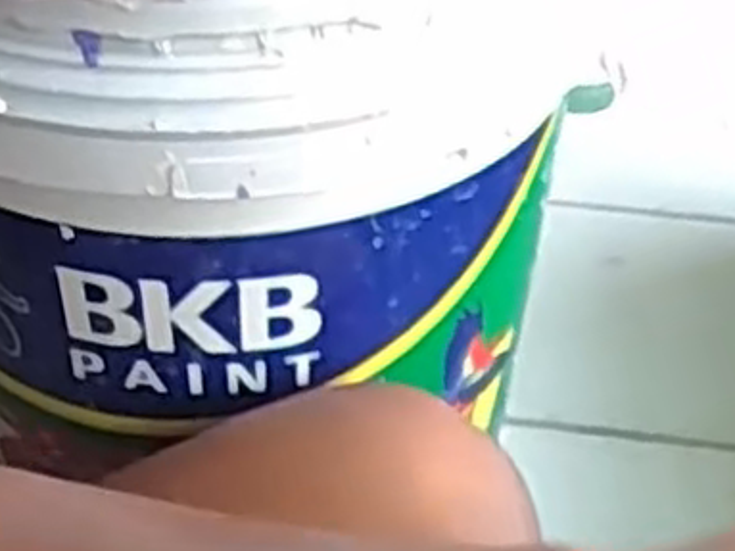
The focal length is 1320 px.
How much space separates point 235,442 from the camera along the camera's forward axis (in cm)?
44.2

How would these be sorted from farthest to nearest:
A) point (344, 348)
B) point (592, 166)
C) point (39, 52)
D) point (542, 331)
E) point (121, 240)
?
1. point (592, 166)
2. point (542, 331)
3. point (344, 348)
4. point (121, 240)
5. point (39, 52)

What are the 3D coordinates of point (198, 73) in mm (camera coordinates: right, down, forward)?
(-47, -56, 368)

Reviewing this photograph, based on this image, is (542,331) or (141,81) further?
(542,331)

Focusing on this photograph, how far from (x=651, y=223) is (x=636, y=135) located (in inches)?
2.32

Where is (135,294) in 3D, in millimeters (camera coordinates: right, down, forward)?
(-77, 6, 437)

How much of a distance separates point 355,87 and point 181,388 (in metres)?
0.143

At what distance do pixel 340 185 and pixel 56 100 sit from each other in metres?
0.089

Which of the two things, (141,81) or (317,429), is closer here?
(141,81)

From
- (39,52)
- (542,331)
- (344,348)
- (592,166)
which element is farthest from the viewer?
(592,166)

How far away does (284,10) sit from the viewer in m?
0.361

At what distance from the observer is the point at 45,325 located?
463 millimetres

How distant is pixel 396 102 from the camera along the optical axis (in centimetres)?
38.6

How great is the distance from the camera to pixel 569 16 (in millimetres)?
424

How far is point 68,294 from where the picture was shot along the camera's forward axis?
0.446 metres

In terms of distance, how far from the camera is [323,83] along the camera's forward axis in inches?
14.84

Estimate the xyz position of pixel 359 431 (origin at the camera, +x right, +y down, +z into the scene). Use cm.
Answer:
(-0.3, 5.1, 43.7)

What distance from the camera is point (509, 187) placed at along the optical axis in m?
0.475

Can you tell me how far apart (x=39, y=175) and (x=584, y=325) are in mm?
460

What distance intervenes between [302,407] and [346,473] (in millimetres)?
30

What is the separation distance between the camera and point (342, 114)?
383 mm

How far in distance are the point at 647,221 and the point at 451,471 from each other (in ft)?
1.562

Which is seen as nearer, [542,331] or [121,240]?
[121,240]
